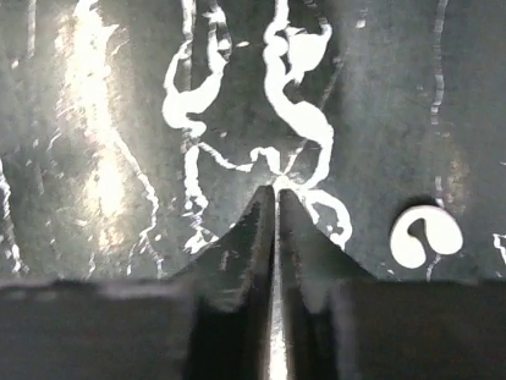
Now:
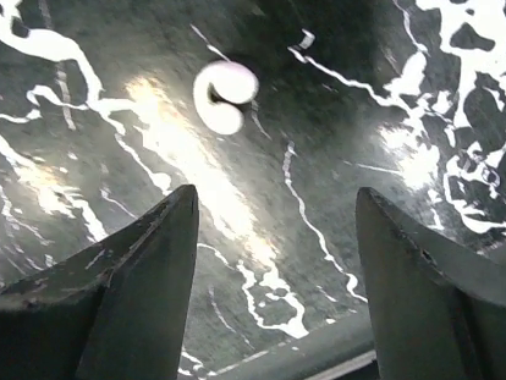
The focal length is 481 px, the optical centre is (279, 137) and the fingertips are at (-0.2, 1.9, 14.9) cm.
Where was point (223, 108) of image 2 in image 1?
[416, 244]
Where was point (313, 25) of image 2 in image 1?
out of view
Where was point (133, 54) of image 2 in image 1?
[374, 169]
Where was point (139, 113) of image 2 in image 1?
[340, 217]
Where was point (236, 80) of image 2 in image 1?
[443, 235]
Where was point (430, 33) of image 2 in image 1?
out of view
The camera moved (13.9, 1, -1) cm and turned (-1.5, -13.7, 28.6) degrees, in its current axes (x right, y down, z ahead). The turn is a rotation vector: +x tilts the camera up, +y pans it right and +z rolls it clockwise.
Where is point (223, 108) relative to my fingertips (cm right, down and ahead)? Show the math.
In image 1: (416, 244)
Lens distortion: small
Corrected for the turn = (416, 244) rotated by (1.5, 13.7, -28.6) degrees = (584, 125)
Parallax in x = 584 − 223 = 361 px
Pixels from centre = 584 − 279 = 305 px
Depth = (focal length × move right − pixels from centre × move ahead) ÷ parallax = (481 × 13.9 − 305 × (-1)) ÷ 361 = (6685.9 − (-305)) ÷ 361 = 6990.9 ÷ 361 = 19.4 cm
Right of the camera = (x − centre x) × depth ÷ focal length = (223 − 279) × 19.4 ÷ 481 = -2.3 cm
Down from the camera = (y − centre y) × depth ÷ focal length = (108 − 137) × 19.4 ÷ 481 = -1.2 cm
Offset = (right, down, depth) − fingertips = (-2.3, -1.2, 19.4) − (-0.2, 1.9, 14.9) = (-2.1, -3.1, 4.5) cm
Between the fingers? no
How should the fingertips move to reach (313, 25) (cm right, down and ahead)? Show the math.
In image 1: out of view, so can't triangulate
Estimated depth ≈ 18.3 cm
Right of the camera = (x − centre x) × depth ÷ focal length = (313 − 279) × 18.3 ÷ 481 = 1.3 cm
Down from the camera = (y − centre y) × depth ÷ focal length = (25 − 137) × 18.3 ÷ 481 = -4.3 cm
Offset = (right, down, depth) − fingertips = (1.3, -4.3, 18.3) − (-0.2, 1.9, 14.9) = (1.5, -6.2, 3.4) cm
Between the fingers? no
